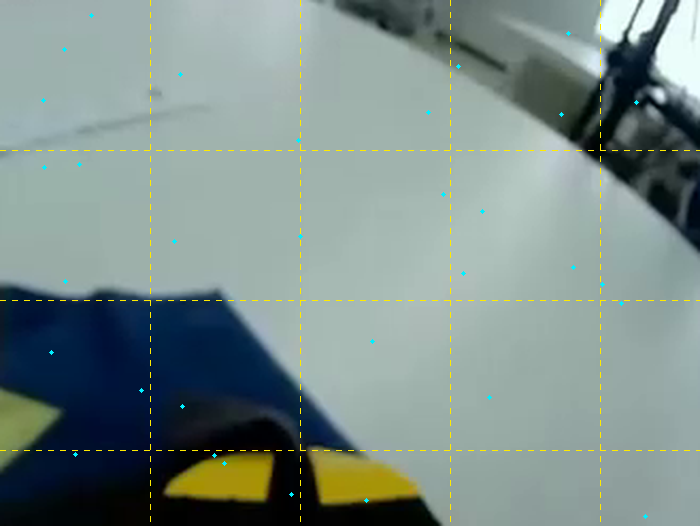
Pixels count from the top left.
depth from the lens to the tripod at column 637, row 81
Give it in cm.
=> 60.5
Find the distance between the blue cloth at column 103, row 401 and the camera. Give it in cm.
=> 14.4
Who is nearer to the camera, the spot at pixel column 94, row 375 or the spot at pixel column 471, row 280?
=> spot at pixel column 94, row 375
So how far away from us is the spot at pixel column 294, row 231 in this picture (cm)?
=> 25.5
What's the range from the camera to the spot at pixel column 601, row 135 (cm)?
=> 72.0
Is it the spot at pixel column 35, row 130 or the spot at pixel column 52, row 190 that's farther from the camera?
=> spot at pixel column 35, row 130
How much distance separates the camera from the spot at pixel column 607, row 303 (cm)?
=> 30.7
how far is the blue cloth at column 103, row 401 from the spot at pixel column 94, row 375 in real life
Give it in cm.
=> 1.2
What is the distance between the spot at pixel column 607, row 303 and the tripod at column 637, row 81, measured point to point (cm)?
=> 53.0
